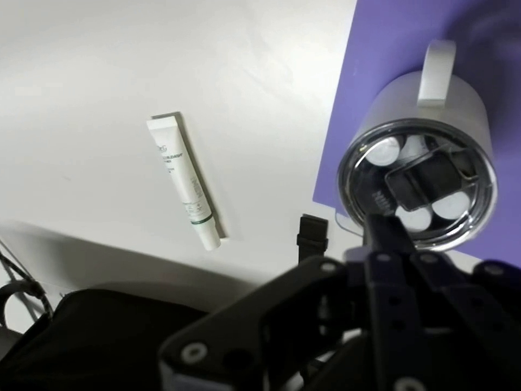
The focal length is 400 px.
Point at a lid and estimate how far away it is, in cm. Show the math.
Location: (425, 183)
Edges: (347, 151), (492, 210)
Apparent span = √((492 − 347)² + (210 − 151)²) = 157 px
Physical span ≈ 8.4 cm
Depth = focal length × physical span / apparent span = 400 × 8.4 / 157 = 21.4 cm
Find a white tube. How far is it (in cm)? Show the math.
Location: (164, 131)
Edges: (159, 118), (217, 246)
Apparent span = √((217 − 159)² + (246 − 118)²) = 141 px
Physical span ≈ 14.2 cm
Depth = focal length × physical span / apparent span = 400 × 14.2 / 141 = 40.3 cm
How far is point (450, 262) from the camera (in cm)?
12.7
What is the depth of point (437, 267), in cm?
12.3
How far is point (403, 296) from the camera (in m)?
0.100
